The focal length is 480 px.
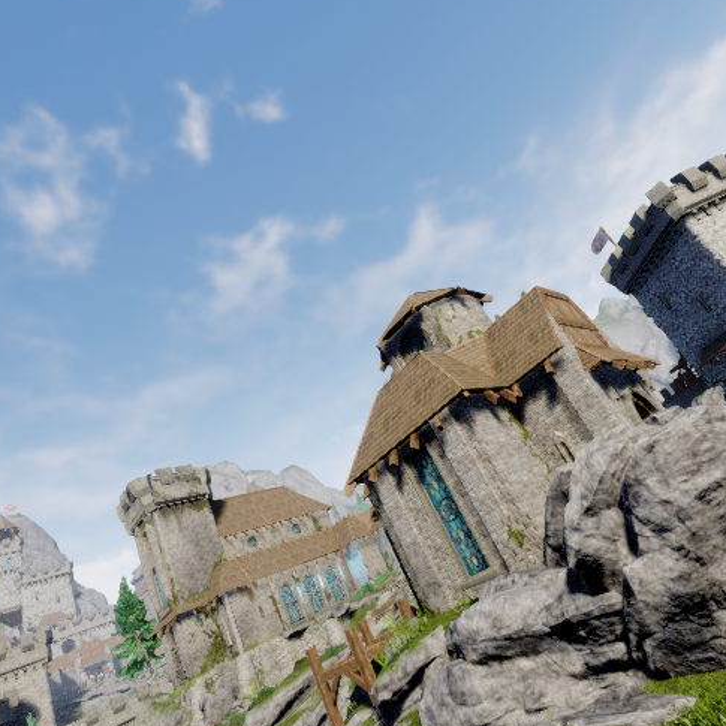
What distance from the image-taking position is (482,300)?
24047mm

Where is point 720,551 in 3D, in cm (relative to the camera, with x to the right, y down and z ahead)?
(744, 394, 930)

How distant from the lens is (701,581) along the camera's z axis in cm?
934

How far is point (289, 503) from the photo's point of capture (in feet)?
201

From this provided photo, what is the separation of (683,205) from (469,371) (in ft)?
94.0

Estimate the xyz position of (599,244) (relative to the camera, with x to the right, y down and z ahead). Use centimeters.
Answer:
(2381, -1169, 4718)

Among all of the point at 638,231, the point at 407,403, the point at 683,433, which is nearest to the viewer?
the point at 683,433

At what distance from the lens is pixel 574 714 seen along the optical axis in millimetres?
10381

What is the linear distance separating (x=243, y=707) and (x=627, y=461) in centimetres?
4259

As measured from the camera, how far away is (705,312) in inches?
1436

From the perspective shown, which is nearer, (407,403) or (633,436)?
(633,436)

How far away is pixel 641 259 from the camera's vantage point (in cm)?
4031

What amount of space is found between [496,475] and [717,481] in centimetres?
681

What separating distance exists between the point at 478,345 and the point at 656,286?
2928cm

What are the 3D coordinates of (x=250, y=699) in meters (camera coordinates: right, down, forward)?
(-9.45, 28.73, 40.01)

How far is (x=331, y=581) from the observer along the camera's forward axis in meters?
53.0

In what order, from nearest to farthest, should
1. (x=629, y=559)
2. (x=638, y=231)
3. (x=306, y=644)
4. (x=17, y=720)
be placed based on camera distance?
(x=629, y=559), (x=638, y=231), (x=306, y=644), (x=17, y=720)

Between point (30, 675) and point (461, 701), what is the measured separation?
76938 millimetres

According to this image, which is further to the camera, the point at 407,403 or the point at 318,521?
the point at 318,521

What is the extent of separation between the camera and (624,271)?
42857 millimetres

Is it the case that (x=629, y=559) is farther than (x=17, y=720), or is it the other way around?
(x=17, y=720)

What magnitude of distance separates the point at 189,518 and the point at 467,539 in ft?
143

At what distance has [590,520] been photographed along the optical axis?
34.7 ft
